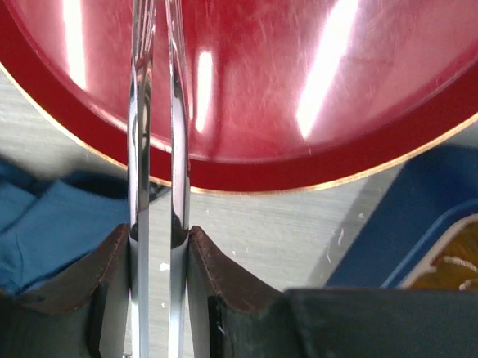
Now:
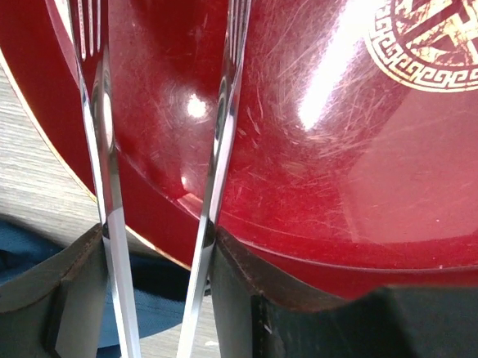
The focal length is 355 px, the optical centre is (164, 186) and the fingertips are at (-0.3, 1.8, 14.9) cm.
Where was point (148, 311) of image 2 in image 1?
[99, 213]
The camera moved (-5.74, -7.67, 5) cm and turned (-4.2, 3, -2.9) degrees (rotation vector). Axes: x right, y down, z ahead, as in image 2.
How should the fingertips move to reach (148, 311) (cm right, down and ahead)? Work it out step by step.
Match in image 1: (99, 213)
Lens distortion: small
Without the rotation = (99, 213) rotated by (4.2, -3, 2.9) degrees = (79, 183)
Disparity in y = 183 − 311 = -128 px
Pixels from centre = 183 − 186 = -3 px
Depth = (focal length × move down − pixels from centre × move ahead) / disparity = (355 × (-7.67) − (-3) × 5) / (-128) = (-2722.85 − (-15)) / (-128) = -2707.85 / (-128) = 21.2 cm
Right of the camera = (x − centre x) × depth / focal length = (148 − 164) × 21.2 / 355 = -1.0 cm
Down from the camera = (y − centre y) × depth / focal length = (311 − 186) × 21.2 / 355 = 7.5 cm
From the fingertips = (right, down, depth) − fingertips = (-1.0, 7.5, 21.2) − (-0.3, 1.8, 14.9) = (-0.7, 5.7, 6.3) cm
Would closing now pinch that exact spot? no
